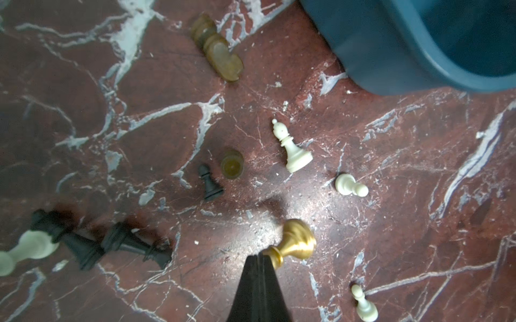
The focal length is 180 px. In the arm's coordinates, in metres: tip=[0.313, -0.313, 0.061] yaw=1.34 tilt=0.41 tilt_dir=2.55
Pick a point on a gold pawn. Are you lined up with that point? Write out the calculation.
Gold pawn: at (298, 243)
Going straight down, the gripper lands at: (248, 223)
Gap right in the picture ≈ 0.027 m
Gap up in the picture ≈ 0.001 m
Picture right, in the arm's axes = (cos(yaw), sin(yaw)) = (cos(1.34), sin(1.34)) = (0.229, 0.973)
Picture up, in the arm's axes = (-sin(yaw), cos(yaw)) = (-0.973, 0.229)
Move = gap right * picture right + gap up * picture up = 0.027 * (0.229, 0.973) + 0.001 * (-0.973, 0.229) = (0.005, 0.026) m
Target = tip + move = (0.313, -0.313) + (0.005, 0.026) = (0.318, -0.287) m
Distance to move = sqrt(0.005^2 + 0.026^2) = 0.026 m
Lined up (within 0.02 m)? 0.026 >= 0.02, so no
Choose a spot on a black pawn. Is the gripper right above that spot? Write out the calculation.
Black pawn: at (214, 190)
Going straight down, the gripper lands at: (248, 223)
Gap right in the picture ≈ -0.024 m
Gap up in the picture ≈ 0.029 m
Picture right, in the arm's axes = (cos(yaw), sin(yaw)) = (cos(1.34), sin(1.34)) = (0.229, 0.973)
Picture up, in the arm's axes = (-sin(yaw), cos(yaw)) = (-0.973, 0.229)
Move = gap right * picture right + gap up * picture up = -0.024 * (0.229, 0.973) + 0.029 * (-0.973, 0.229) = (-0.034, -0.017) m
Target = tip + move = (0.313, -0.313) + (-0.034, -0.017) = (0.279, -0.330) m
Distance to move = sqrt((-0.034)^2 + (-0.017)^2) = 0.038 m
Lined up (within 0.02 m)? 0.038 >= 0.02, so no
